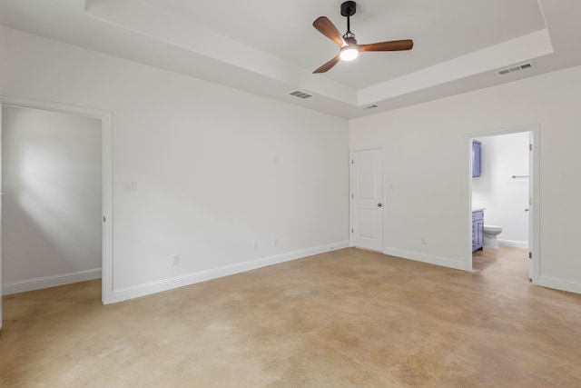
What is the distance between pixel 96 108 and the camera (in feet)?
10.0

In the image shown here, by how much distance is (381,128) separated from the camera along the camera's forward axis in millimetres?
5453

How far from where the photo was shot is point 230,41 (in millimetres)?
3311

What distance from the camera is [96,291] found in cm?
351

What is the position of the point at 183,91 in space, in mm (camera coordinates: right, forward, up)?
(-1436, 3680, 1381)

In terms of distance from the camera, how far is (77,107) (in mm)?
2949

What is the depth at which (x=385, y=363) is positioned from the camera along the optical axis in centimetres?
205

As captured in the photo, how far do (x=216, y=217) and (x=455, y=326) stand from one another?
3.13 metres

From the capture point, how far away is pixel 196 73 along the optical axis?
360 centimetres

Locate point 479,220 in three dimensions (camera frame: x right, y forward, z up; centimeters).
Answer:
(373, 539, -52)

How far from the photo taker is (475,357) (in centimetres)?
211

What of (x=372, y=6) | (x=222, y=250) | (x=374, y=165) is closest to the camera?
(x=372, y=6)

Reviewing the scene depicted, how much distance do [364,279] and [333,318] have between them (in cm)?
132

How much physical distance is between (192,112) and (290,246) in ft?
9.03

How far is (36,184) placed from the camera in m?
3.55

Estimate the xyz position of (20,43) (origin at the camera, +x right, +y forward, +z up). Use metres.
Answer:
(-2.62, 2.65, 1.46)

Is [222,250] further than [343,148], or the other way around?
[343,148]

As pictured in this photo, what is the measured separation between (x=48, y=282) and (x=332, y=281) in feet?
12.5

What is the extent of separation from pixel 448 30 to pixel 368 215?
11.5 ft

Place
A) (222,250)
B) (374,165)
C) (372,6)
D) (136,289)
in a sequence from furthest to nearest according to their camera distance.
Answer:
(374,165) > (222,250) > (136,289) > (372,6)

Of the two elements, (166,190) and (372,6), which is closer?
(372,6)

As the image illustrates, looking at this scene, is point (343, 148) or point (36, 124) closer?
point (36, 124)

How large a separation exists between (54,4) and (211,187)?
93.4 inches
